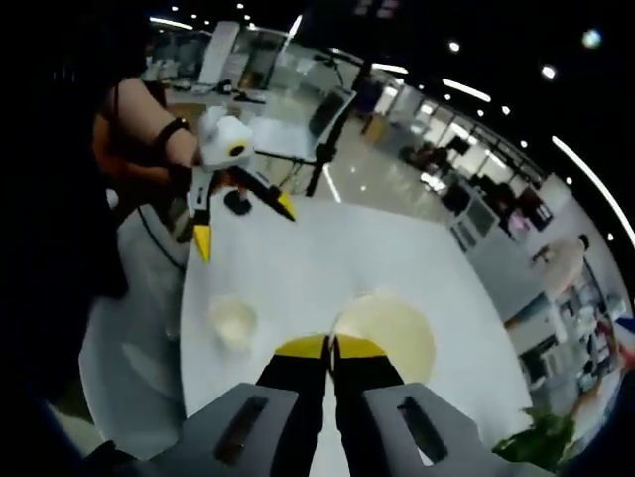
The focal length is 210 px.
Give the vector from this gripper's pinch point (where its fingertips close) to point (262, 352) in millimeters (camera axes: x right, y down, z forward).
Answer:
(-133, 148, 213)

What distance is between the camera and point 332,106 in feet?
1.90

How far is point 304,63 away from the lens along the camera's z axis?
425.2cm

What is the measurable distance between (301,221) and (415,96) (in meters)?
5.52

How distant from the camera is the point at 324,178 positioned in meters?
2.80

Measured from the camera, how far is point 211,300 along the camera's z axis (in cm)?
36.6

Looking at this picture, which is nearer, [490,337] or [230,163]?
[230,163]

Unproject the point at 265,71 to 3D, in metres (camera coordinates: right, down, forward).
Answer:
(-1.718, -4.672, 4.159)

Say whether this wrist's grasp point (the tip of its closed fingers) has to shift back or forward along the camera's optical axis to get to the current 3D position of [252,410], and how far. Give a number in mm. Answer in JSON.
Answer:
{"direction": "back", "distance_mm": 79}

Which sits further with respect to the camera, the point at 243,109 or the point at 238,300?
the point at 243,109

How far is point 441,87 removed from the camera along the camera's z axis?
3749 mm

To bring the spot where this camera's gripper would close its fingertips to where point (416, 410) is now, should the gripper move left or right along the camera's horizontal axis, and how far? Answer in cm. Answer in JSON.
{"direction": "right", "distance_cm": 1.6}

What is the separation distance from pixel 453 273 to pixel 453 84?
4.70 metres

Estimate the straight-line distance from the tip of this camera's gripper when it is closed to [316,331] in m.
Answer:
0.32

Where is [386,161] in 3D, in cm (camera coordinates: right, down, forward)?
(132.6, -184.4, 445.0)

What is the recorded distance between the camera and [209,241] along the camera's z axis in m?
0.26

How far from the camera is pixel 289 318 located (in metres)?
0.41

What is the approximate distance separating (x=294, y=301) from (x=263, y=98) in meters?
2.01

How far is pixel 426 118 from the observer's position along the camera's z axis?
428.9 centimetres

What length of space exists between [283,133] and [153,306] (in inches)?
27.17

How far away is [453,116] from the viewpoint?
3.94 metres

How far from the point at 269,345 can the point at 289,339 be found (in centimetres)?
4.3

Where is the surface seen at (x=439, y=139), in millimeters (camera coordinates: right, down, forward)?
(2818, -2614, 4387)

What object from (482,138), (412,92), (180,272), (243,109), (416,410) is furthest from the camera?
(412,92)

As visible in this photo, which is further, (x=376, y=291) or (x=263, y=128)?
(x=263, y=128)

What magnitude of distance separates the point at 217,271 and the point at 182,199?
0.63 meters

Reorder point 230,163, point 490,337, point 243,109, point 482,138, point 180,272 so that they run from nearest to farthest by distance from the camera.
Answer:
point 230,163, point 180,272, point 490,337, point 243,109, point 482,138
